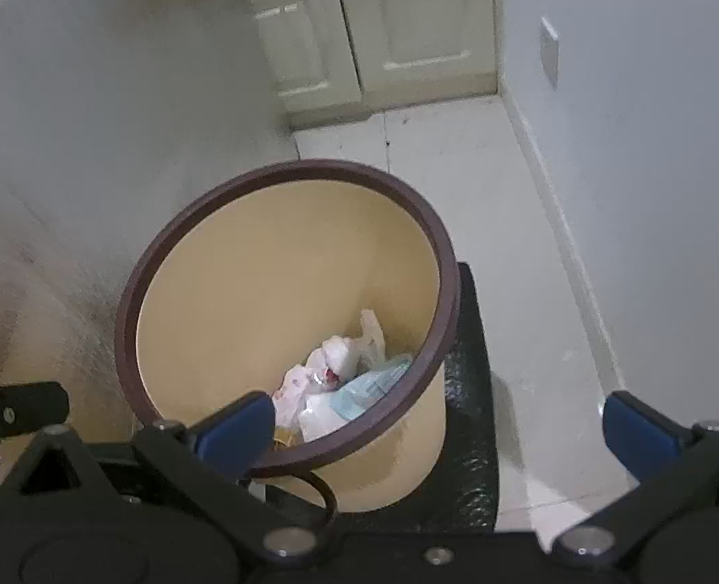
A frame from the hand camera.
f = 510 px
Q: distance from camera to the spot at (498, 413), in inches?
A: 30.5 inches
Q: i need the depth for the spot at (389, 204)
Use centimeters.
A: 39.2 centimeters
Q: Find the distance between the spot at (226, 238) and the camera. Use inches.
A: 17.0 inches
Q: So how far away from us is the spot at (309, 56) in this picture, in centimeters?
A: 112.2 centimeters
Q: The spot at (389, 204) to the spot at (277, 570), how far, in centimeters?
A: 35.5 centimeters
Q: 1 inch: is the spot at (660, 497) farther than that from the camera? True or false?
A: True
